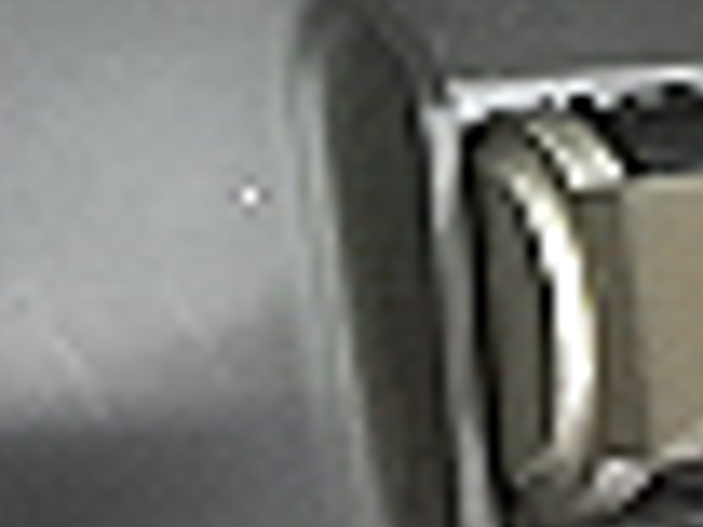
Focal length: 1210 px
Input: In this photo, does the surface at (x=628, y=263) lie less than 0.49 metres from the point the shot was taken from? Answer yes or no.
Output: Yes
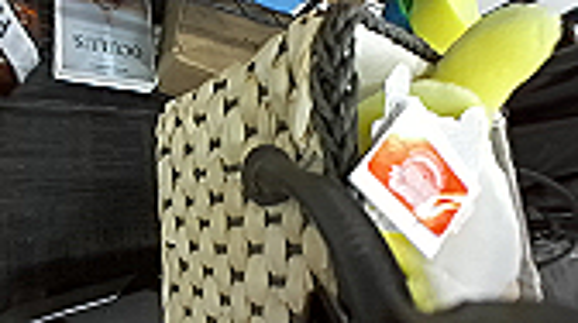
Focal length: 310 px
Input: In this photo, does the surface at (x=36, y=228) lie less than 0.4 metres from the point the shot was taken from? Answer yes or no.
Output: No
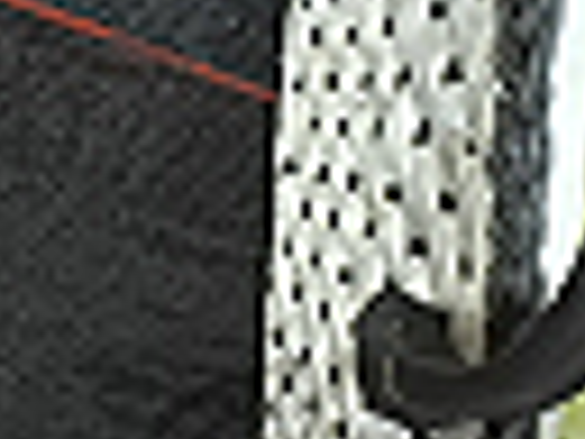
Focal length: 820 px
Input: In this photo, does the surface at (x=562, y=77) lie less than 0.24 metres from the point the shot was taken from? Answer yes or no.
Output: Yes
